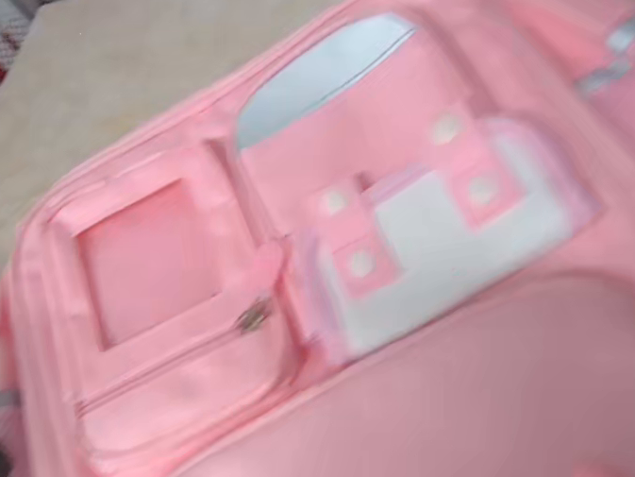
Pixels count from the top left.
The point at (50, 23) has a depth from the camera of 722 mm.
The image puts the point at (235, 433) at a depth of 270 mm.
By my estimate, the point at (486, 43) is 342 mm from the camera.
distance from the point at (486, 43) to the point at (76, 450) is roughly 276 mm
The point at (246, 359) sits 284 mm from the camera.
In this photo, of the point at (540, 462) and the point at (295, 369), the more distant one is the point at (295, 369).
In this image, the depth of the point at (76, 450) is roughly 291 mm.
